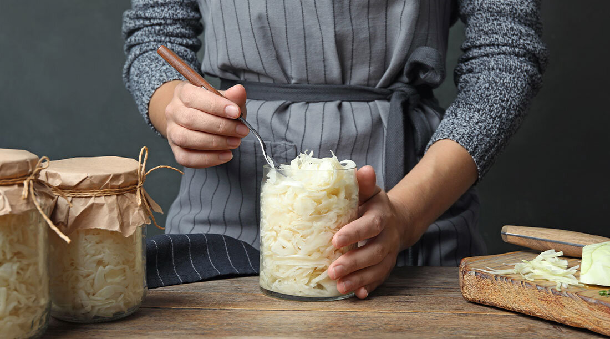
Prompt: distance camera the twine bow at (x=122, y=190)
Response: 79.1 cm

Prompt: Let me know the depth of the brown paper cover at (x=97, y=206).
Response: 77.2 cm

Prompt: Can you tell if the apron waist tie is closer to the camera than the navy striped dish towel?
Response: No

